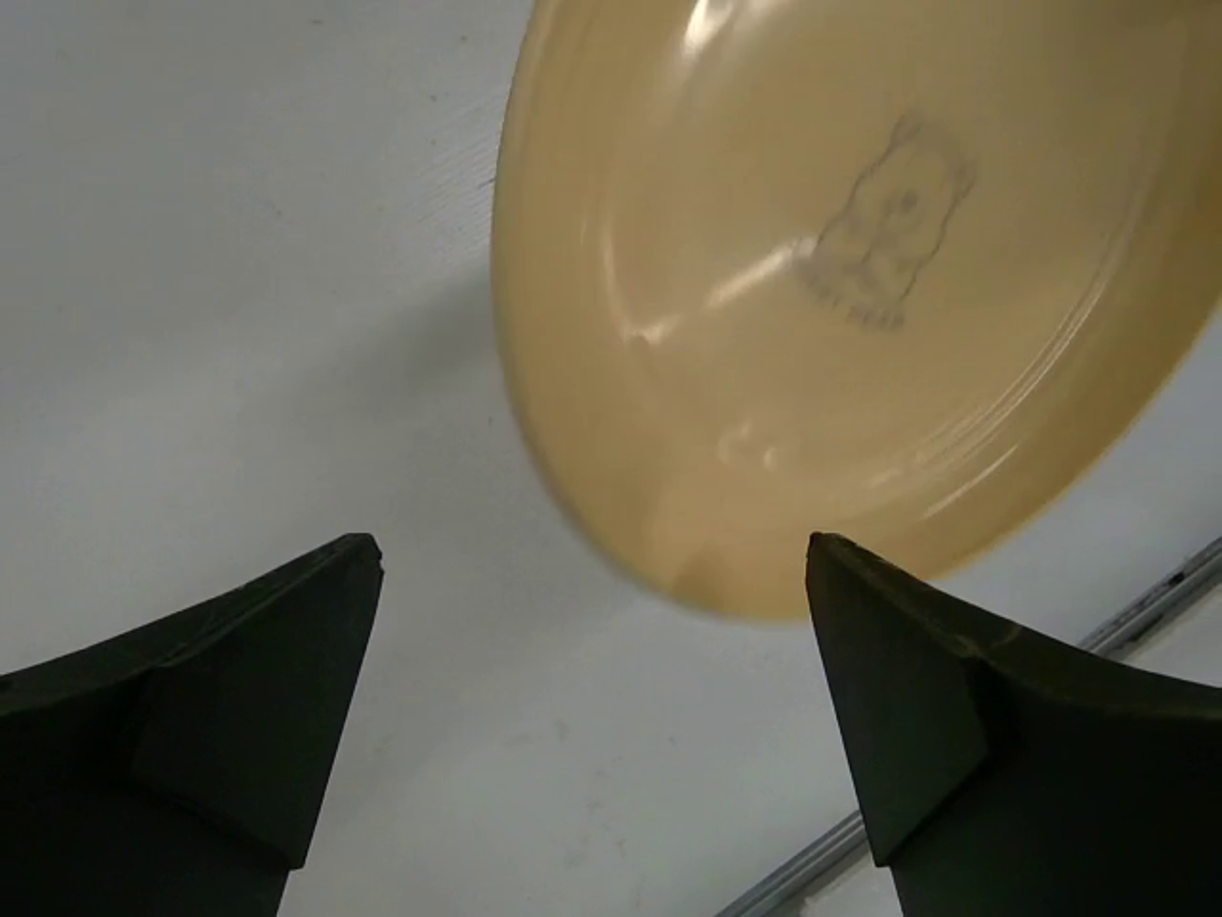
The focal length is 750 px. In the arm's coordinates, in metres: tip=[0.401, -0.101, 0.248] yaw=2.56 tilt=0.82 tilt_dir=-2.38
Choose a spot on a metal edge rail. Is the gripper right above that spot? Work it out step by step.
Metal edge rail: pixel (812, 870)
Spot straight below the gripper: (494, 457)
Gap right in the picture: about 0.189 m
Gap up in the picture: about -0.261 m
Picture right, in the arm's axes = (cos(yaw), sin(yaw)) = (cos(2.56), sin(2.56)) = (-0.836, 0.549)
Picture up, in the arm's axes = (-sin(yaw), cos(yaw)) = (-0.549, -0.836)
Move = gap right * picture right + gap up * picture up = 0.189 * (-0.836, 0.549) + (-0.261) * (-0.549, -0.836) = (-0.015, 0.322) m
Target = tip + move = (0.401, -0.101) + (-0.015, 0.322) = (0.386, 0.221) m
Length of the move = sqrt((-0.015)^2 + 0.322^2) = 0.322 m
Lined up (within 0.02 m)? 0.322 >= 0.02, so no
